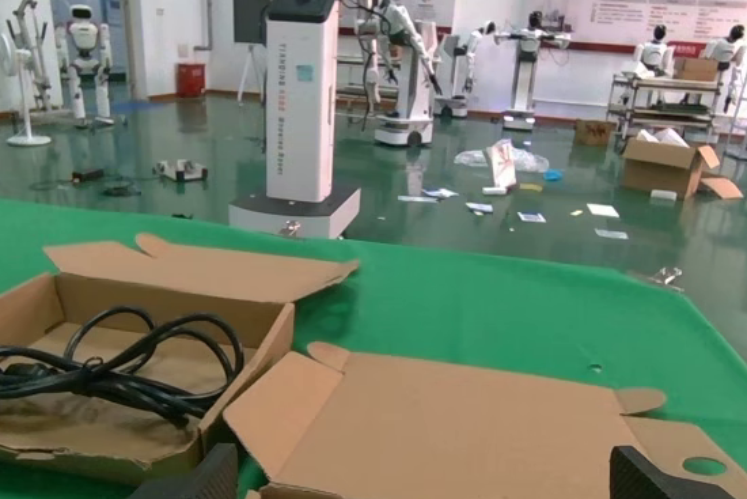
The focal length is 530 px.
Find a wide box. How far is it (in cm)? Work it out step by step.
Location: (656, 166)
Opposite edges: (680, 198), (685, 147)
Size in pixels = sqrt((685 - 680)**2 + (198 - 147)**2) = 51 px
Actual size ~ 39.9 cm
Depth = focal length * actual size / size in pixels = 530 * 39.9 / 51 = 414.6 cm
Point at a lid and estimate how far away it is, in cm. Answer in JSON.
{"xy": [204, 271], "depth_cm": 63.9}
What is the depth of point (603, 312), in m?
0.634
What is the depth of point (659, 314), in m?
0.636
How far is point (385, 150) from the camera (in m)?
5.315
